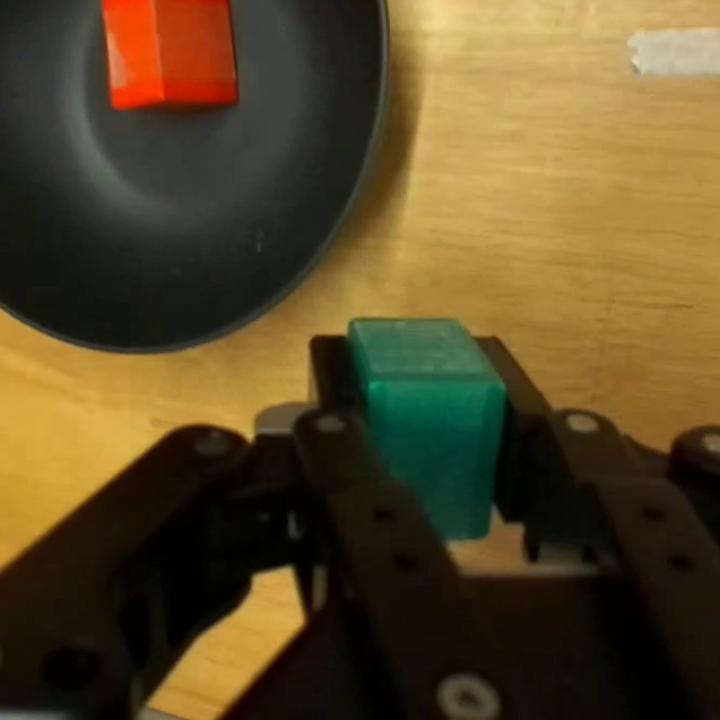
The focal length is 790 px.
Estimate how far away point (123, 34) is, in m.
0.255
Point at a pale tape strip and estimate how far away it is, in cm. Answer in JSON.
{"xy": [706, 50], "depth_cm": 23.8}
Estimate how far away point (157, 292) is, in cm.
28.1
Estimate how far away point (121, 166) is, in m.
0.303
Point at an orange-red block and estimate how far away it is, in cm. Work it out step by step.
Pixel: (171, 41)
Edge pixels: (107, 42), (232, 31)
Apparent size = √((232 - 107)² + (42 - 31)²) = 125 px
Physical size ≈ 4.4 cm
Distance = focal length × physical size / apparent size = 790 × 4.4 / 125 = 27.8 cm
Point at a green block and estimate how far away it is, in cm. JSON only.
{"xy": [435, 439], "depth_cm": 14.0}
